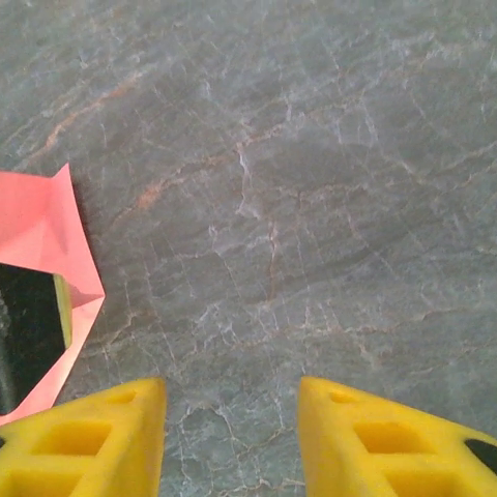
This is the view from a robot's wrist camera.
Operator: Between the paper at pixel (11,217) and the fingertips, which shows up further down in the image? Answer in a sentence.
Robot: In the image, the fingertips appear further down.
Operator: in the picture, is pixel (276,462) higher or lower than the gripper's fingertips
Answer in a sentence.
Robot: Pixel (276,462) is lower in the picture.
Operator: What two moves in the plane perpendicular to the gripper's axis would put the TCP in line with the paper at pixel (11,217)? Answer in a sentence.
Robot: You'd move 0.142 metres left and 0.025 metres down.
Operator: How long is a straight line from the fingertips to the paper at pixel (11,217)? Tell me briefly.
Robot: approx 0.225 metres
